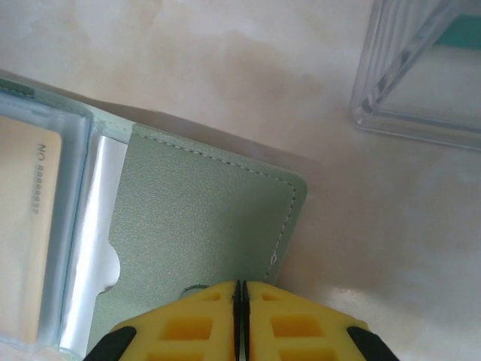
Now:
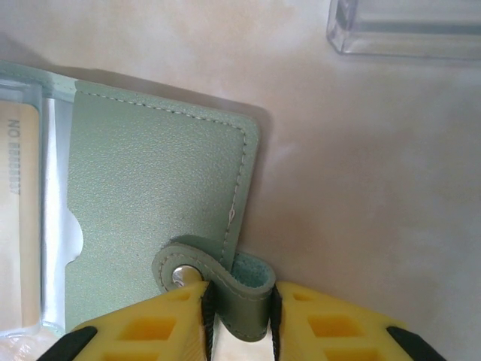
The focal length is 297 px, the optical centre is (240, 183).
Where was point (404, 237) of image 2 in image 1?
[396, 274]
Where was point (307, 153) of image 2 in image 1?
[323, 202]
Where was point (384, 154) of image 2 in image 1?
[385, 208]
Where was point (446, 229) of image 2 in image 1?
[428, 269]
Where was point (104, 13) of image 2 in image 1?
[147, 62]
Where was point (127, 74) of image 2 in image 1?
[164, 118]
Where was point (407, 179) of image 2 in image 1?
[402, 228]
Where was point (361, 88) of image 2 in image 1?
[372, 154]
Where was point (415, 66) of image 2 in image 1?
[414, 142]
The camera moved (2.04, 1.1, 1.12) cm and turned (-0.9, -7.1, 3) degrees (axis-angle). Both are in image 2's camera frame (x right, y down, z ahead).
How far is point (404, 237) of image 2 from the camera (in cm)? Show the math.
Same point in image 1: (396, 274)
Lens distortion: small
With the camera's turn undone = (396, 274) rotated by (0.9, 7.1, -3) degrees = (451, 266)
Shift in x = 451 − 404 = 47 px
Pixels from centre = 451 − 240 = 211 px
Depth = (focal length × move right − pixels from centre × move ahead) / shift = (297 × 2.04 − 211 × 1.12) / 47 = (605.88 − 236.32) / 47 = 369.56 / 47 = 7.9 cm
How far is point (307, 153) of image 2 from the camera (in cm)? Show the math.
Same point in image 1: (323, 202)
Lens distortion: small
With the camera's turn undone = (323, 202) rotated by (0.9, 7.1, -3) degrees = (365, 193)
Shift in x = 365 − 307 = 58 px
Pixels from centre = 365 − 240 = 125 px
Depth = (focal length × move right − pixels from centre × move ahead) / shift = (297 × 2.04 − 125 × 1.12) / 58 = (605.88 − 140) / 58 = 465.88 / 58 = 8.0 cm
